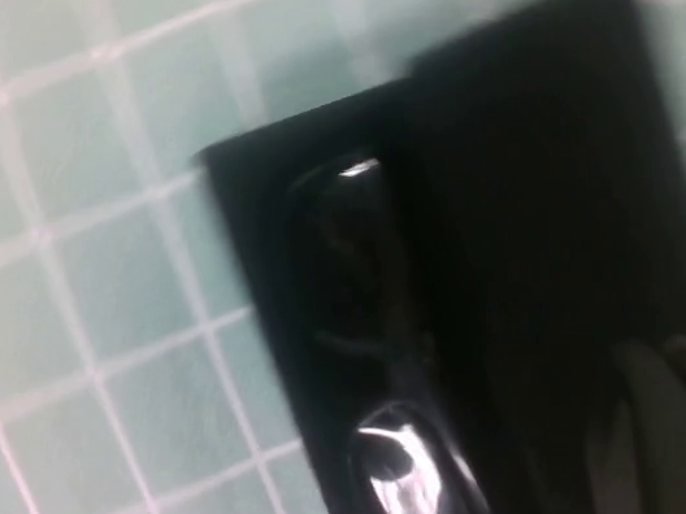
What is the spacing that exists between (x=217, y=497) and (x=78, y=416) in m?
0.065

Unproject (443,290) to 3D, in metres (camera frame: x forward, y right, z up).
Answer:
(0.292, 0.038, -0.012)

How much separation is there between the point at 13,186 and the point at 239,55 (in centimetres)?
10.5

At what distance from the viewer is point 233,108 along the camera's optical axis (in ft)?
1.032

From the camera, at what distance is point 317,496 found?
1.030 ft

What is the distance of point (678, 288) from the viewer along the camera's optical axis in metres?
0.296

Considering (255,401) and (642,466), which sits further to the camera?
(255,401)

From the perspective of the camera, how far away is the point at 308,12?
312 millimetres

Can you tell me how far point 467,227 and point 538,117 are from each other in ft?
0.168

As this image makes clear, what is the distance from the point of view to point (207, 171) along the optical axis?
314mm

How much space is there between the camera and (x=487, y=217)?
29.5 centimetres

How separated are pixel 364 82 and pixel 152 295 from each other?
12.0 cm

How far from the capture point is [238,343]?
0.316m

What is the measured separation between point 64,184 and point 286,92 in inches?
3.80

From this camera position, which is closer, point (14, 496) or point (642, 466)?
point (642, 466)

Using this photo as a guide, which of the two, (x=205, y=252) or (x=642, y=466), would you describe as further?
(x=205, y=252)

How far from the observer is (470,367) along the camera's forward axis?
0.291 m

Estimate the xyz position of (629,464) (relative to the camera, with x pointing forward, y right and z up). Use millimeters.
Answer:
(96, 35, -25)

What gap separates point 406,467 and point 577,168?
5.09 inches

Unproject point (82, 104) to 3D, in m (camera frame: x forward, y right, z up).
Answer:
(0.319, -0.104, 0.061)

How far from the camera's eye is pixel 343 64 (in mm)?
312
